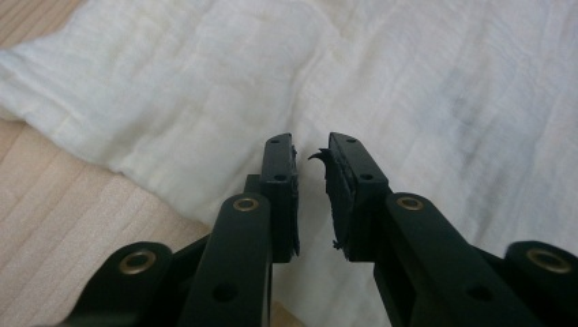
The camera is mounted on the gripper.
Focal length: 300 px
> Estimate how far from the lens the cloth at pixel <205, 87> is. Answer in inches.
4.8 inches
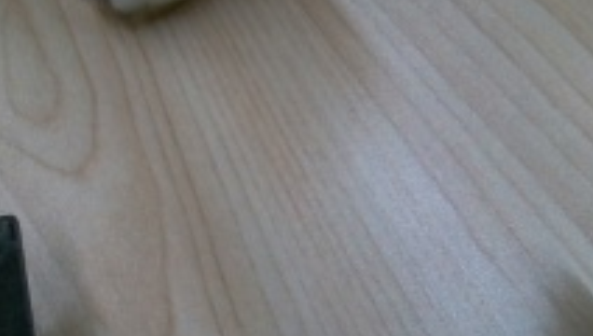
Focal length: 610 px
> Estimate how far from the lens the point at <325, 225> is. Answer in inches.
4.1 inches
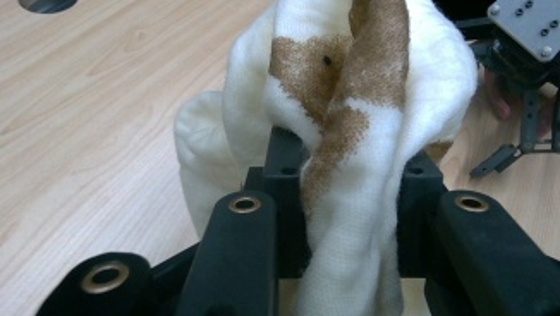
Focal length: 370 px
> Estimate how far from the lens the point at <24, 62> is. Answer in inches.
12.5 inches
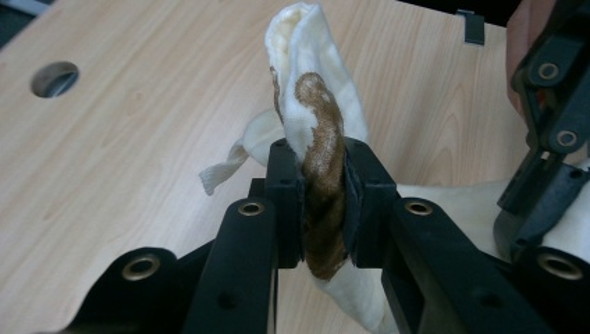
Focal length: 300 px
> Estimate how far from the lens the cloth at pixel <316, 163> is. Answer in inches.
3.6 inches
